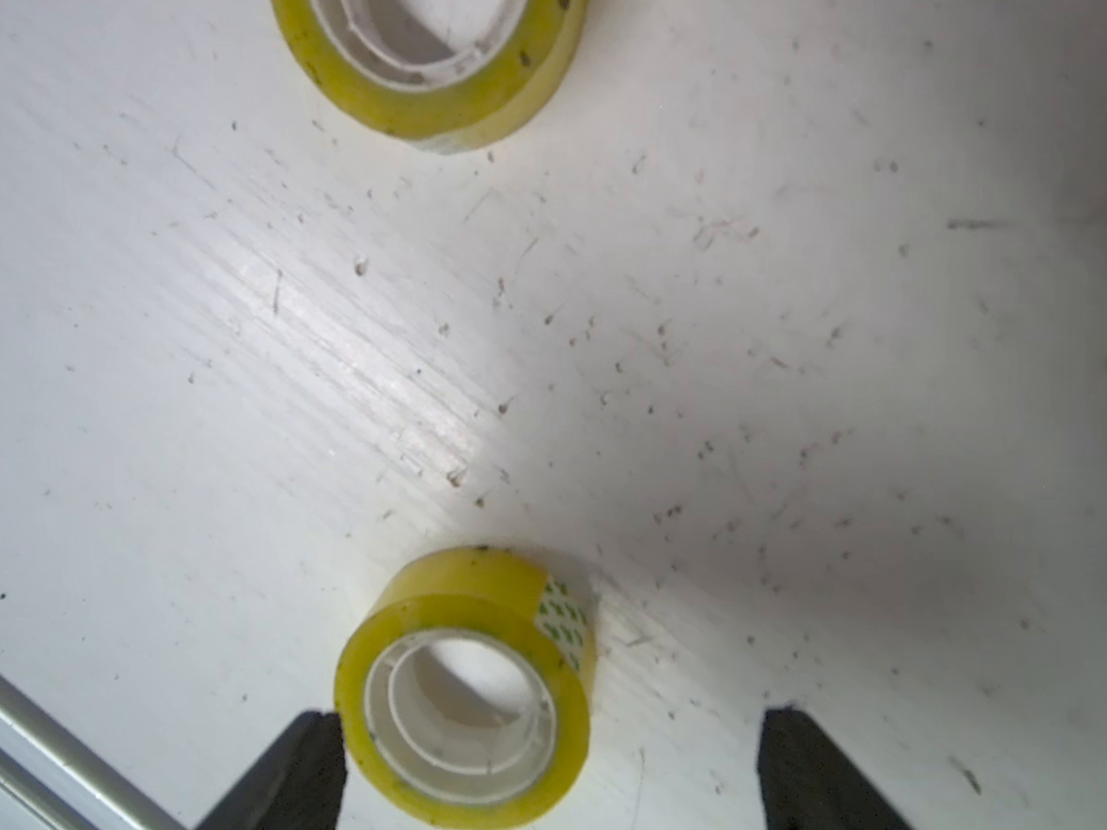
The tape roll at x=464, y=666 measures 4.7 cm across.
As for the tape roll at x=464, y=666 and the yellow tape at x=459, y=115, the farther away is the tape roll.
